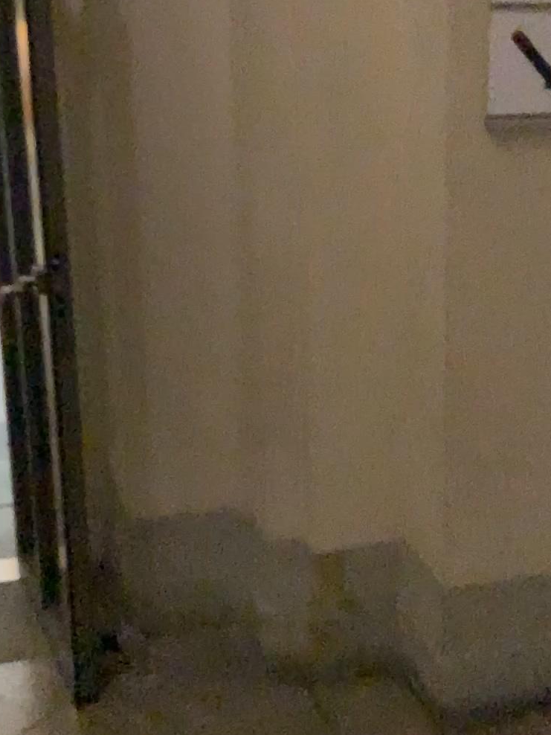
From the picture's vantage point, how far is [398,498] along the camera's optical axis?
290cm

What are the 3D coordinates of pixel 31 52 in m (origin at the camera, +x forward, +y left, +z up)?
(2.56, 0.51, 0.66)

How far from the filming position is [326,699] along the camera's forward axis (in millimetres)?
2892

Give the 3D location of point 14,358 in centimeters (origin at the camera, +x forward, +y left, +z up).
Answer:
(294, 63, 2)

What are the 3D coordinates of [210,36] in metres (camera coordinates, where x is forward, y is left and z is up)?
(2.92, 0.16, 0.81)

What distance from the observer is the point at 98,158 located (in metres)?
2.93

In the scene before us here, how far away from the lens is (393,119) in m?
2.69

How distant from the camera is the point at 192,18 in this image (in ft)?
9.52

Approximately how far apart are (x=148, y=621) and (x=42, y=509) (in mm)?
427

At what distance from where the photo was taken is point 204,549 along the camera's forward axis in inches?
127

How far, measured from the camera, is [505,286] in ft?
8.40

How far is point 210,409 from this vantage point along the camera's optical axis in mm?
3163

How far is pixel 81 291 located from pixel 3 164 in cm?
49

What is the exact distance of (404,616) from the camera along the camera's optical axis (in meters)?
2.84
